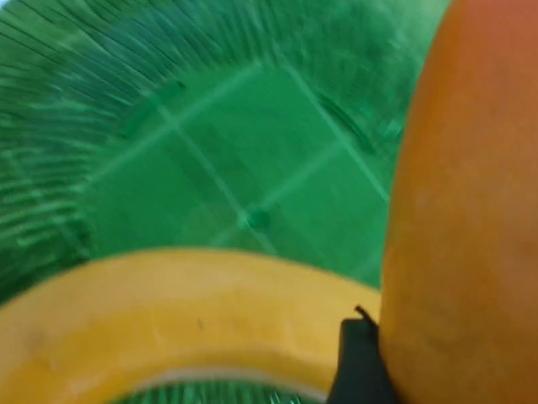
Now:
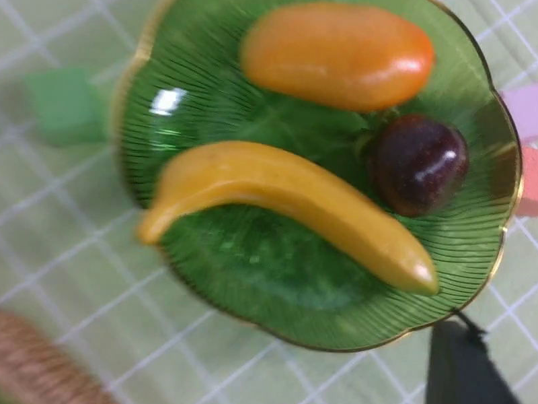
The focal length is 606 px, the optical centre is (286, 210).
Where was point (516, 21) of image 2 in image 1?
out of view
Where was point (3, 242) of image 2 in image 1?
out of view
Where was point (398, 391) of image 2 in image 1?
out of view
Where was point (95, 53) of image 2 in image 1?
out of view
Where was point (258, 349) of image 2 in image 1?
out of view
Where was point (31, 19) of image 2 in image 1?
out of view
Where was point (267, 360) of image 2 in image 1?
out of view
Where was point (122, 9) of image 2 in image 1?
out of view
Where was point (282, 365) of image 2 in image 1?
out of view
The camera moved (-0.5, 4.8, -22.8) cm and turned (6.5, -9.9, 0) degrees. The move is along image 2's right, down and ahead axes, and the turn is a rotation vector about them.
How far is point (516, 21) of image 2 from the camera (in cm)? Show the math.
Same point in image 1: out of view, so can't triangulate
Estimated depth ≈ 49.8 cm
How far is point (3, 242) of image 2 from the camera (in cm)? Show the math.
Same point in image 1: out of view, so can't triangulate
Estimated depth ≈ 39.2 cm
